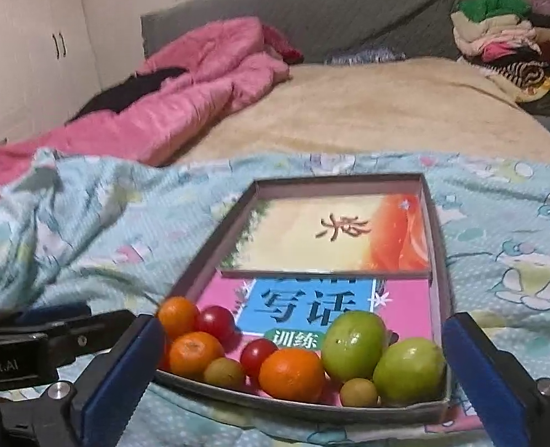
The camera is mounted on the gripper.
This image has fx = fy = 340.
Say which is more distant from the camera: the spot at pixel x=546, y=211 or the spot at pixel x=497, y=21. spot at pixel x=497, y=21
Calculate the distance from the spot at pixel x=497, y=21 to the spot at pixel x=239, y=109. Answer in cm. Leave out the unit. 127.1
What's the additional depth of the spot at pixel x=256, y=14 compared with the spot at pixel x=410, y=412? Answer in cm. Leave out the unit. 166.4
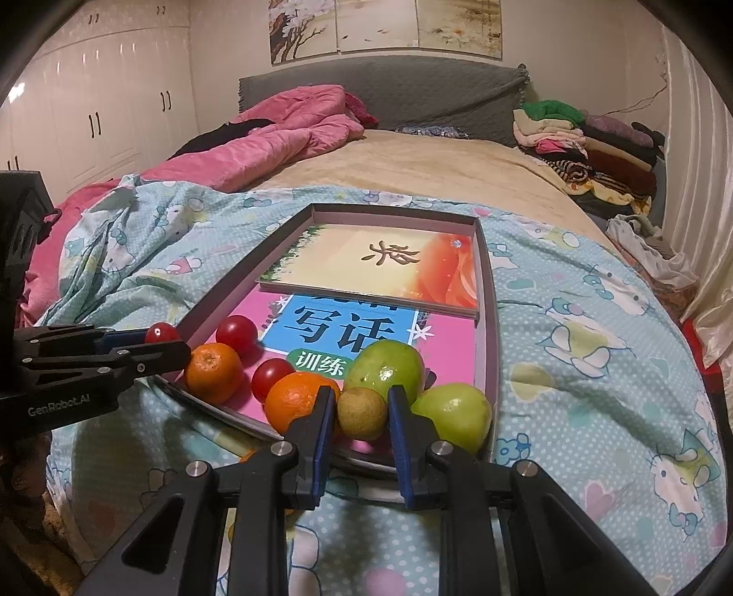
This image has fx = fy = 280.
Say which is more distant from the camera: the spot at pixel x=203, y=249 or the spot at pixel x=594, y=335. spot at pixel x=203, y=249
Calculate the distance from the spot at pixel x=235, y=323 to the spot at pixel x=420, y=96. Answer in cm. Leave out the unit. 195.5
What's the additional depth of the spot at pixel x=420, y=96 compared with the spot at pixel x=366, y=147? Answer in cm. Leave out the unit. 47.8
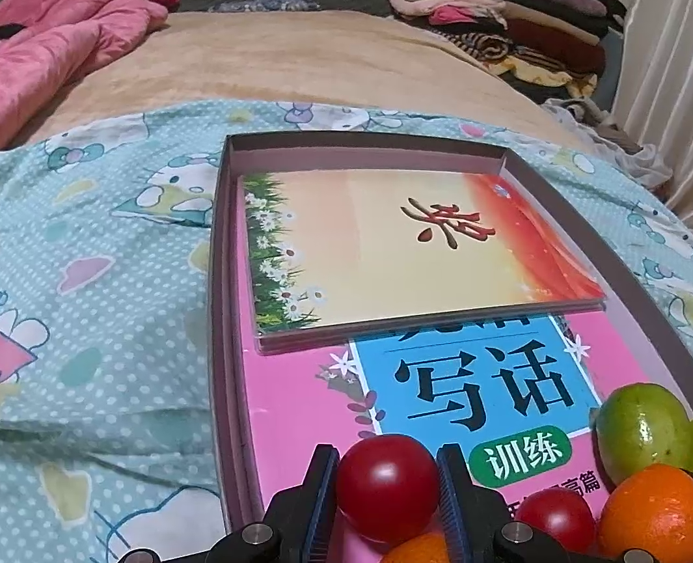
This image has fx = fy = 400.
Say which is more distant from the camera: the spot at pixel x=81, y=459 or the spot at pixel x=316, y=529. spot at pixel x=81, y=459
Calculate the distance from the spot at pixel x=432, y=460 to the spot at pixel x=81, y=459. Answer in cm. Leave out the unit. 12.8
What's the additional depth of the spot at pixel x=141, y=133 compared with the spot at pixel x=200, y=307? Answer in cm. Leave out the unit. 13.0
